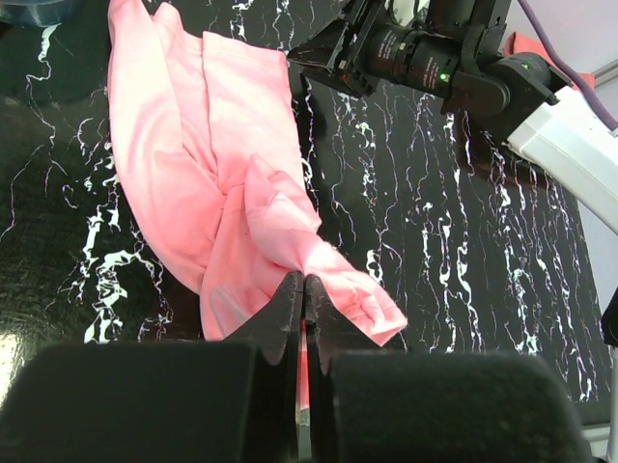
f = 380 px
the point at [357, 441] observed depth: 3.0 centimeters
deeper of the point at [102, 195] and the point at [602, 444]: The point at [602, 444]
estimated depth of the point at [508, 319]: 59.1 centimeters
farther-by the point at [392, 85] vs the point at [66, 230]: 27.0 centimeters
